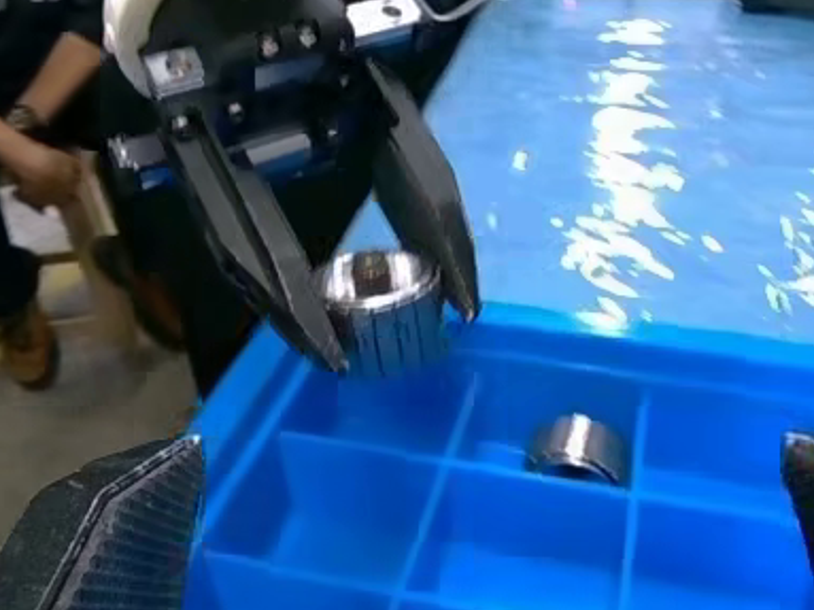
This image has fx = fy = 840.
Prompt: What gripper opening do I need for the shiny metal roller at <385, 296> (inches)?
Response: 1.1 inches

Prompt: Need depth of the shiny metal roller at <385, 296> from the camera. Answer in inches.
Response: 8.0 inches

